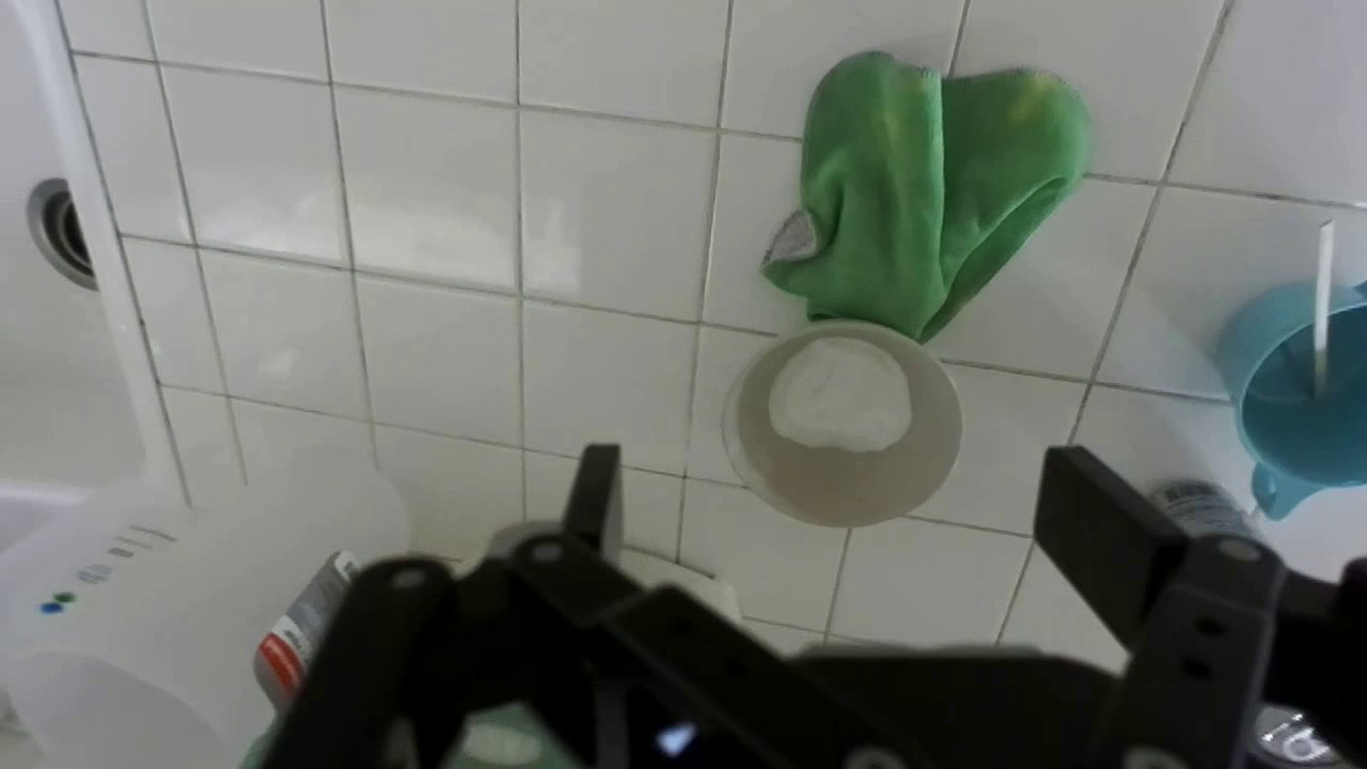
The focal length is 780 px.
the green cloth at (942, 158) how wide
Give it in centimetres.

12.5 centimetres

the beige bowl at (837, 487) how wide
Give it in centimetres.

12.5 centimetres

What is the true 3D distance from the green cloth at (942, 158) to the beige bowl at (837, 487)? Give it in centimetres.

I'd say 19.0 centimetres.

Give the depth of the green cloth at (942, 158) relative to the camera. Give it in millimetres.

Maybe 376 millimetres.

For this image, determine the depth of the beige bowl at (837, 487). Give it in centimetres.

The beige bowl at (837, 487) sits about 45.6 centimetres away.

